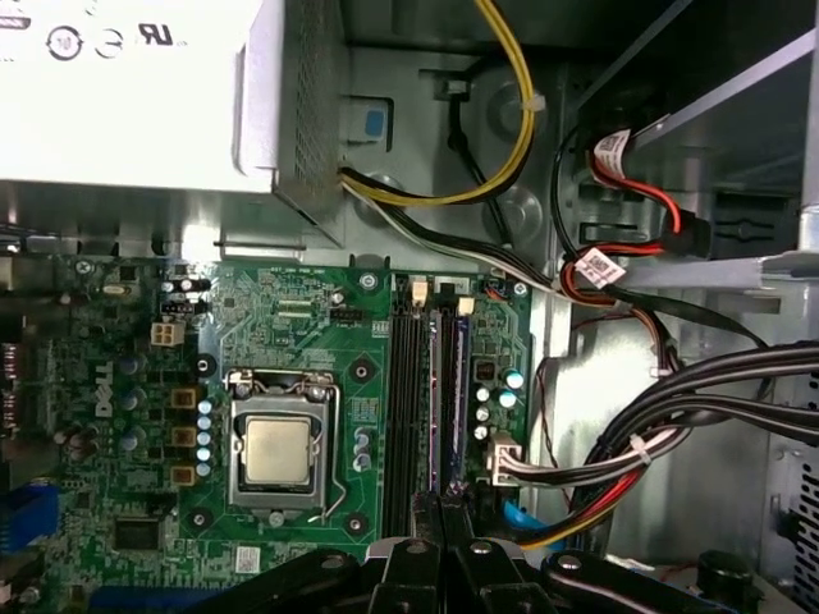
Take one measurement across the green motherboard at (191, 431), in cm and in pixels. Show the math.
True span ≈ 15.3 cm
Endpoints: (55, 434), (389, 429)
Span in the image = √((389 - 55)² + (434 - 429)²) = 334 px
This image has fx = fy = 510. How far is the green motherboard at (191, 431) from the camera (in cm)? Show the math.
Distance from the camera = focal length · true span / span in the image = 510 · 15.3 / 334 = 23.4 cm
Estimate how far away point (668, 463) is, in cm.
27.3
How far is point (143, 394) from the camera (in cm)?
23.9
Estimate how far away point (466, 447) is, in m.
0.24
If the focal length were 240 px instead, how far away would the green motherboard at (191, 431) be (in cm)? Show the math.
Distance from the camera = focal length · true span / span in the image = 240 · 15.3 / 334 = 11.0 cm
